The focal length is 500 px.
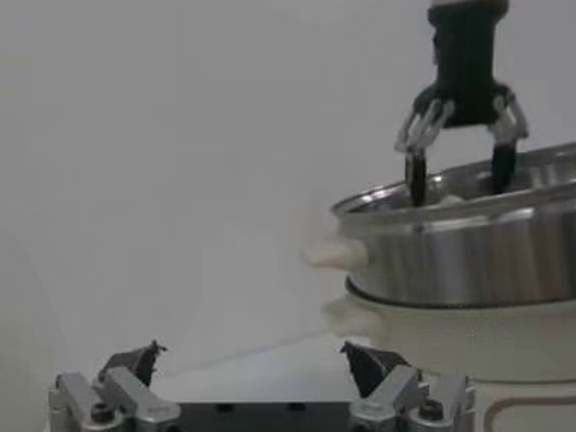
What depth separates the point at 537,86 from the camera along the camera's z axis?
808 millimetres

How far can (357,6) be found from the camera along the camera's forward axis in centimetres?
73.5

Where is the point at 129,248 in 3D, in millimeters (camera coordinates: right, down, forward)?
(-228, 46, 689)

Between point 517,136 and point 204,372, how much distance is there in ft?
1.644

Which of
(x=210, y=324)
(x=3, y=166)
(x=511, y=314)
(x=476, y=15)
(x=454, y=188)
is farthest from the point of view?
(x=210, y=324)

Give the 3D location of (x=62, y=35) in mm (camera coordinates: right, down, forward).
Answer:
(-300, -240, 638)

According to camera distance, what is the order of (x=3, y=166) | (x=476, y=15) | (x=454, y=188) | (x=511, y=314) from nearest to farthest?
(x=511, y=314)
(x=476, y=15)
(x=454, y=188)
(x=3, y=166)

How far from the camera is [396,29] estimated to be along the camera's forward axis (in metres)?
0.751

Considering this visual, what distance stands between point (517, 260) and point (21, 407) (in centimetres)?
68.3

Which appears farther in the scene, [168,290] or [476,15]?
[168,290]

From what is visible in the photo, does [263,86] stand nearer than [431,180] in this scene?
No

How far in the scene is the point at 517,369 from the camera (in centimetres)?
34.5

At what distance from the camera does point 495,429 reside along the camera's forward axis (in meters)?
0.355

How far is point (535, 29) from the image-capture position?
2.619ft

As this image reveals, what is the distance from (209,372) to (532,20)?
707 mm

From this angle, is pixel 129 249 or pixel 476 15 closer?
pixel 476 15

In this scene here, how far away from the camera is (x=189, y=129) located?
2.271 feet

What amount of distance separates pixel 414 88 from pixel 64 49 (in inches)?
19.63

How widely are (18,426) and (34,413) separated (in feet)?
0.102

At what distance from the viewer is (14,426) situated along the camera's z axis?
0.674 m

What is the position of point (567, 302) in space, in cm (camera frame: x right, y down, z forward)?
(17.0, 5.4, 32.5)

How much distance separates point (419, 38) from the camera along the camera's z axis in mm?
761

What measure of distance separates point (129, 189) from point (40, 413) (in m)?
0.358
